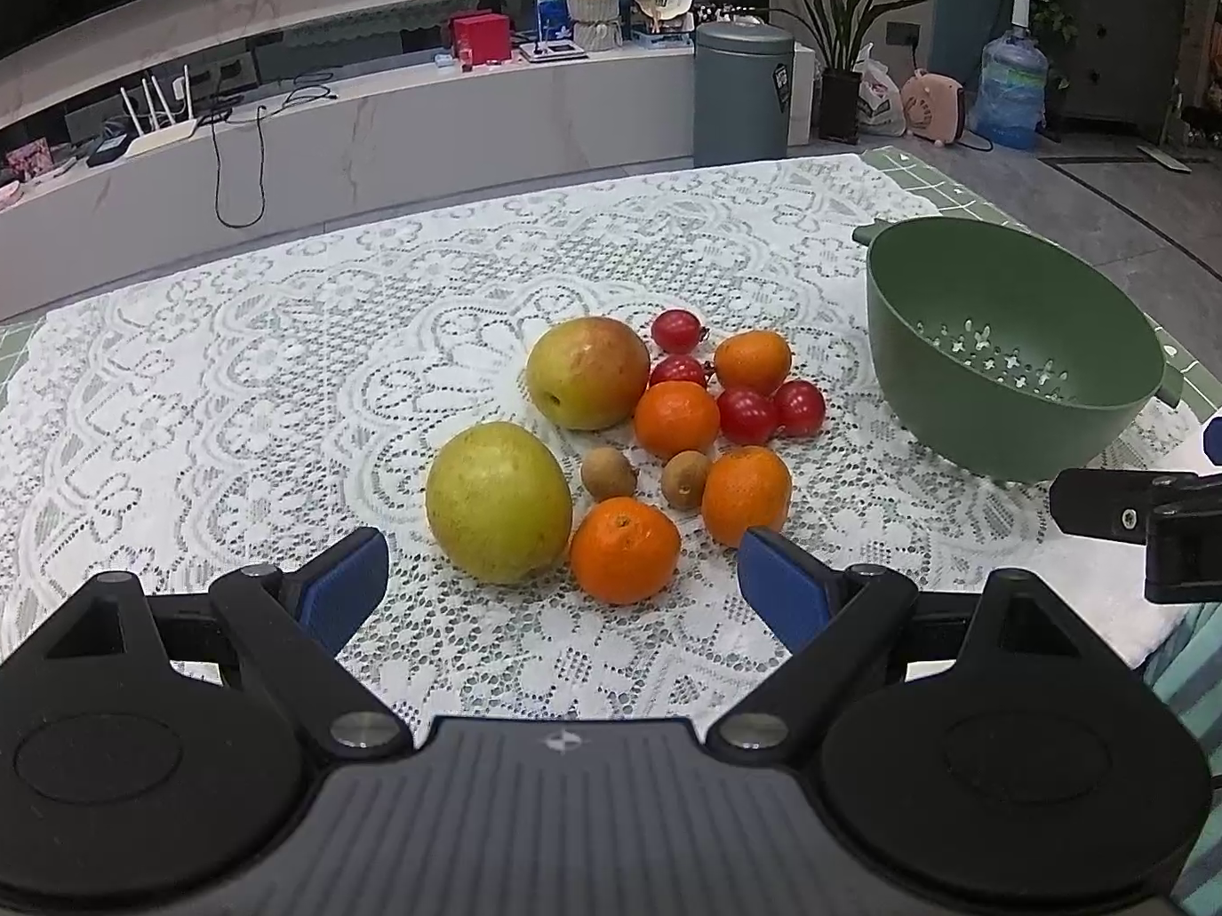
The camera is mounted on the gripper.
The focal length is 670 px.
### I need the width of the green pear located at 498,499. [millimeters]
I'd put it at 62 millimeters.

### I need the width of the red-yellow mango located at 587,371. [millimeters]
I'd put it at 66 millimeters.

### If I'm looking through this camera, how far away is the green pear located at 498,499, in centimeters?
I'd say 26.9 centimeters.

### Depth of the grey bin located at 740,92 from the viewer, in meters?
It's 1.468 meters away.

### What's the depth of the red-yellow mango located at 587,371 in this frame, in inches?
13.3 inches.

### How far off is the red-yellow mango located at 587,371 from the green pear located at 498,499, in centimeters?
Best guess: 9.6 centimeters.

